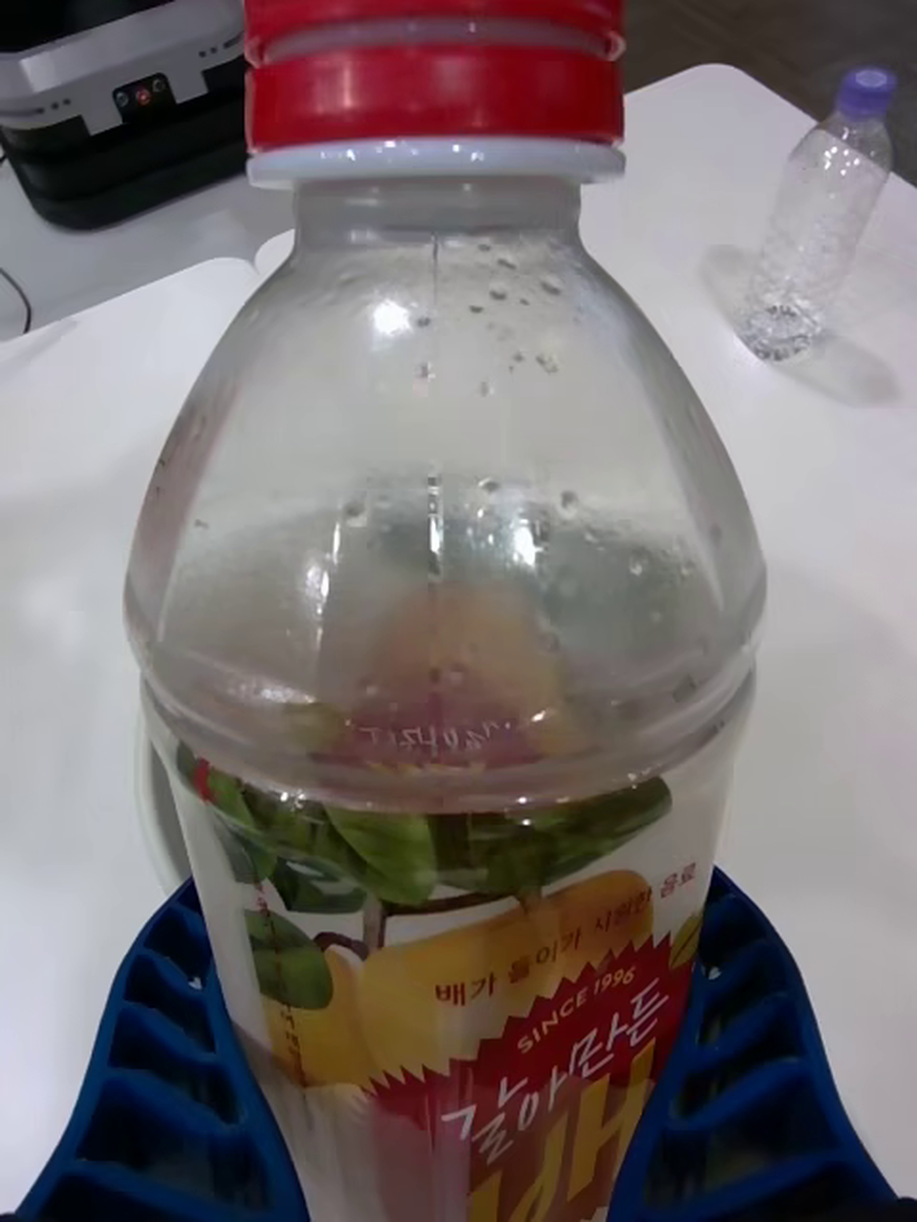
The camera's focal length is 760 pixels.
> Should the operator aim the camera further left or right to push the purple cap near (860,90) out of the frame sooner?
left
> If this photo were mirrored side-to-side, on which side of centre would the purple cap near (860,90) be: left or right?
left
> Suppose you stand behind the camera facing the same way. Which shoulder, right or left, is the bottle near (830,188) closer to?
right
